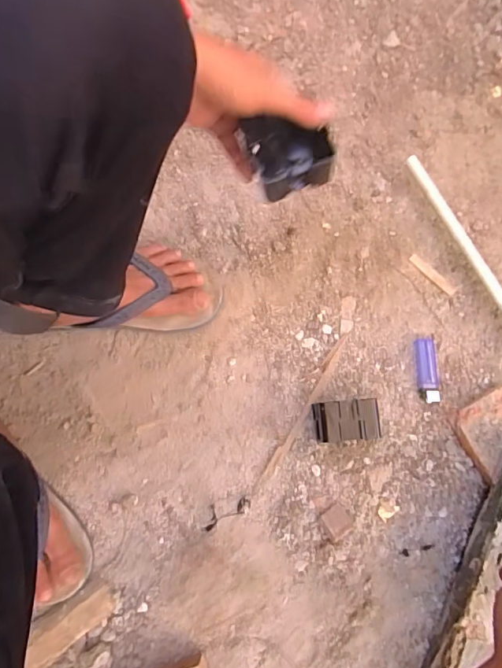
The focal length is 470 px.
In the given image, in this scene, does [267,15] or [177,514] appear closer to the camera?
[177,514]

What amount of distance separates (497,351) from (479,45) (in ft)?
1.561

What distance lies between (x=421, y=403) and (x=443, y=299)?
14.3 cm

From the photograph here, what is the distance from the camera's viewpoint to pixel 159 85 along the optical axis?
23.5 cm

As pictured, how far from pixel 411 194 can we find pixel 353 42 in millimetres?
270

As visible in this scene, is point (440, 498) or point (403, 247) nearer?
point (440, 498)

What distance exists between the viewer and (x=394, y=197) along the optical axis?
2.122ft

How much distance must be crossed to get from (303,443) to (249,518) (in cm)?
10.9

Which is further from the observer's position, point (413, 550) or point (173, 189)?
point (173, 189)

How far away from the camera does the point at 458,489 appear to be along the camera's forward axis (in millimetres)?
551

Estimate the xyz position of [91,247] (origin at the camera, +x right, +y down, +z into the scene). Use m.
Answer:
(-0.128, -0.070, 0.379)

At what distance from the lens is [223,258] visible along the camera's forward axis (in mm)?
630

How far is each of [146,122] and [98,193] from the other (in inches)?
2.42

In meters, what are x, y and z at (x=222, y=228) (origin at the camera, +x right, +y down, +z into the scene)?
(-0.039, -0.146, 0.643)

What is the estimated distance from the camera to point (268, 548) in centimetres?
53.7

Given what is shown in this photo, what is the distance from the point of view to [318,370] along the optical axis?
592 mm

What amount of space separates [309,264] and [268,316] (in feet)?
0.302

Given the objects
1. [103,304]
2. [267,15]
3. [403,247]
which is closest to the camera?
[103,304]

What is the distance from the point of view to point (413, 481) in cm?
55.3

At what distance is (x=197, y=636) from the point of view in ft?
1.682

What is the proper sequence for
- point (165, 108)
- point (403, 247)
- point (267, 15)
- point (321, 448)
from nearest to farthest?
point (165, 108) < point (321, 448) < point (403, 247) < point (267, 15)

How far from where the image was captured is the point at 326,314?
615 mm

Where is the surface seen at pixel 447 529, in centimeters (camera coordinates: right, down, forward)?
(22.9, 22.9, 53.8)
